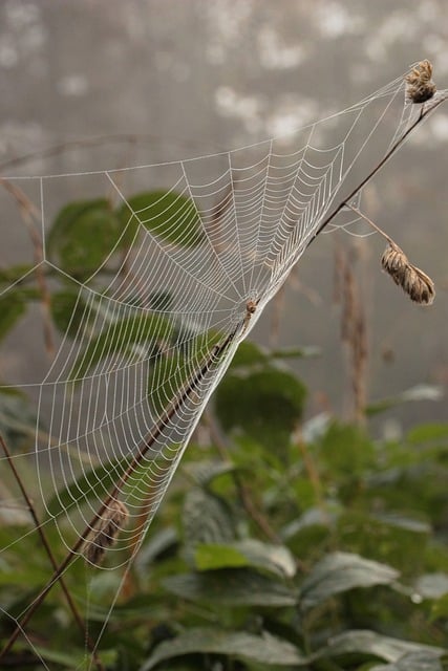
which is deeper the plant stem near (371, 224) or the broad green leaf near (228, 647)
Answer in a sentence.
Seen from the camera, of the plant stem near (371, 224) and the broad green leaf near (228, 647) the further one is the broad green leaf.
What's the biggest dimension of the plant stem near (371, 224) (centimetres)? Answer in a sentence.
The object referred to as the plant stem near (371, 224) is roughly 2.3 centimetres long.
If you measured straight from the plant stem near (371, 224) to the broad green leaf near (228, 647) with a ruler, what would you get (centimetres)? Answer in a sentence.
The broad green leaf near (228, 647) lies at a distance from the plant stem near (371, 224) of about 20.0 centimetres.
